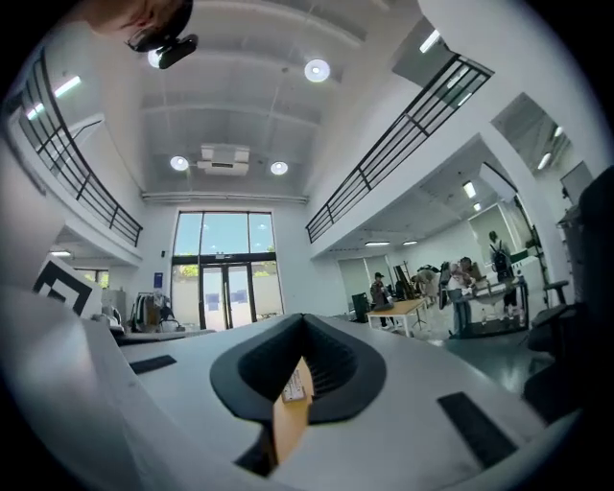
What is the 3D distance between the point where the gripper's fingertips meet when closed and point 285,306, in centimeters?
432.3

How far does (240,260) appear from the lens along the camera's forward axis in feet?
13.999

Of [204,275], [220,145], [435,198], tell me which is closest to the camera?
[435,198]

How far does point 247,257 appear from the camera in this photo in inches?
172.80

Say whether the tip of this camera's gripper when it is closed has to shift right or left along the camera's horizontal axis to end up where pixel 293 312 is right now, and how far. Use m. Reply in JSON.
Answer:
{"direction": "left", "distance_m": 0.306}

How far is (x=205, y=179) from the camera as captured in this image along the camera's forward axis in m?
4.191

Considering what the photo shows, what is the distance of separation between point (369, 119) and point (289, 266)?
14.487ft

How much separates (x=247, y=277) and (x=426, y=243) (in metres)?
6.651

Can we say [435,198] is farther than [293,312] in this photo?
No

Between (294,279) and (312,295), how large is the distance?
78.0 centimetres

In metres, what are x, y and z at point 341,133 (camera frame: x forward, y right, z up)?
(3.127, 0.962, 2.904)

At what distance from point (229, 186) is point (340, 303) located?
5510 millimetres

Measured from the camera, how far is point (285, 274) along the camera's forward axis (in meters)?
4.400

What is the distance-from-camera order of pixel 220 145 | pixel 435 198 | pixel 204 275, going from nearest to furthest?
pixel 435 198 < pixel 220 145 < pixel 204 275

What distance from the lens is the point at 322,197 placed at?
169.08 inches

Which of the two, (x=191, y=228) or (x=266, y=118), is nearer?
(x=266, y=118)

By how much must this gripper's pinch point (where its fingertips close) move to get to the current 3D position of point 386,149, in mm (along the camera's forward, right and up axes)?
(2063, 1527, 1849)

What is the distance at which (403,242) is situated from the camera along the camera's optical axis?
504.9 cm

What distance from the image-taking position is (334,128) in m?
3.259

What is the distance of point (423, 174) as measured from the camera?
1.531m

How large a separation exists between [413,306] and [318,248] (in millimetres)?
2853

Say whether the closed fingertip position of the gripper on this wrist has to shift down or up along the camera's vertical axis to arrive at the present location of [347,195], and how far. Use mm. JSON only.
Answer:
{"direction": "up", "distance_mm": 1251}

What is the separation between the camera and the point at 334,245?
3.736 meters

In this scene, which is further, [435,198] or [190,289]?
[190,289]

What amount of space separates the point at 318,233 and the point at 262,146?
10.829ft

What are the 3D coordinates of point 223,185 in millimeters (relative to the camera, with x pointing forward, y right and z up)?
(4380, -2757, 2080)

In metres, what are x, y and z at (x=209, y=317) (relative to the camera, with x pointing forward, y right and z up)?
(3.399, -2.628, -2.006)
